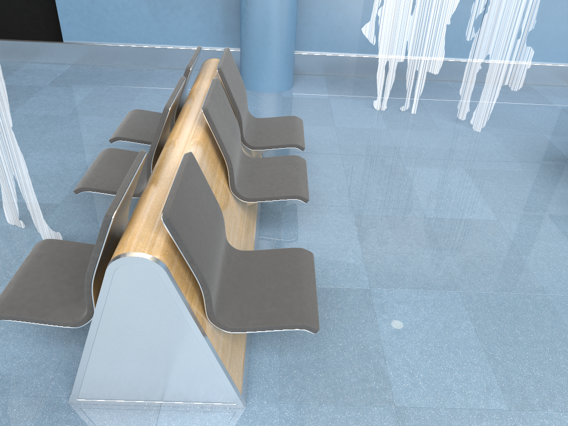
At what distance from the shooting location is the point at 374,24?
14.9ft

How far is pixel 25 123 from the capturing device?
431 cm

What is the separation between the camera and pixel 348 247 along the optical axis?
302cm

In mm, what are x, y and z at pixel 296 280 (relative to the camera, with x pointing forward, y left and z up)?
(2116, -54, -292)

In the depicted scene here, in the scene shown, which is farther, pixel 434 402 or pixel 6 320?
pixel 434 402

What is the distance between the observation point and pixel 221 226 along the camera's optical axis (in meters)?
2.15

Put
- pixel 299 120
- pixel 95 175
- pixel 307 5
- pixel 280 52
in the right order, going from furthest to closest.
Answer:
pixel 307 5
pixel 280 52
pixel 299 120
pixel 95 175

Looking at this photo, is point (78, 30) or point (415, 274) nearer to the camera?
point (415, 274)

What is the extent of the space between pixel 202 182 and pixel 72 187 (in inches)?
71.4

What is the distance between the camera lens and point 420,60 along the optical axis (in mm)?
4638

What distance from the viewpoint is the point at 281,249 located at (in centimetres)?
231

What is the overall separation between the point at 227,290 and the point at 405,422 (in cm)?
91

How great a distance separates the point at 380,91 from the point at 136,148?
2.41m

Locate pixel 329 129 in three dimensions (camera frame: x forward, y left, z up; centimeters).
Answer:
(450, -41, 76)

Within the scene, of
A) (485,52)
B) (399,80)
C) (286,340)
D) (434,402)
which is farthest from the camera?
(399,80)

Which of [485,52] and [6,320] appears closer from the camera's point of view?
[6,320]

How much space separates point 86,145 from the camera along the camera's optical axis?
13.2 ft

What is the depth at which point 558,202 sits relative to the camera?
3579 mm

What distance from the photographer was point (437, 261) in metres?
2.94

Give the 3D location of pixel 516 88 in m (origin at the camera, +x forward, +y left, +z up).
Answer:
(4.24, -2.01, 1.07)

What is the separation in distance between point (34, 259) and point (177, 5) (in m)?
4.11

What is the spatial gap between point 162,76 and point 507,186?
378 centimetres

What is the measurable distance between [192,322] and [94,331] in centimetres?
36
